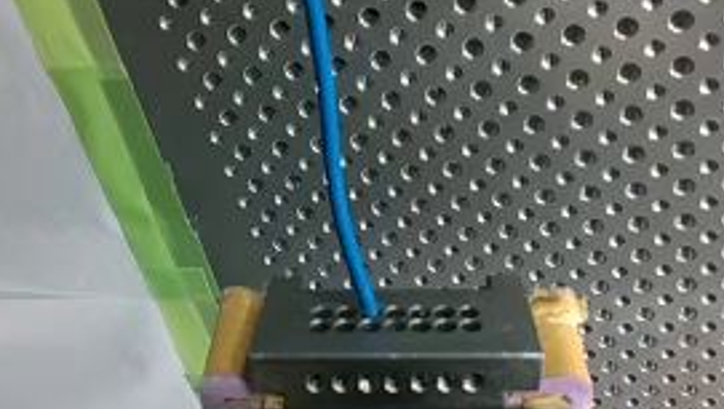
**Question:** How far back from the lens is pixel (x=86, y=116), in inches?
**Answer:** Somewhere near 15.7 inches.

**Question:** Find the distance between pixel (x=145, y=303) and the camera. Report lengths in inches.
**Answer:** That's 19.0 inches.

**Question:** Depth reading at pixel (x=174, y=370), in inches?
**Answer:** Around 20.4 inches.

**Question:** Pixel (x=158, y=295) is how far from the camera, in inches?
**Answer:** Approximately 18.7 inches.

**Question:** depth of pixel (x=399, y=183)
Report lengths in inches.
**Answer:** Around 15.1 inches.

**Question:** How far does pixel (x=399, y=183) sit from pixel (x=174, y=370), in inches?
**Answer:** About 8.8 inches apart.

**Question:** In this picture, how far from the camera is pixel (x=113, y=102), in inches?
**Answer:** That's 15.3 inches.

**Question:** What's the z-distance of pixel (x=217, y=143) from the camera, in inches?
**Answer:** Approximately 15.4 inches.

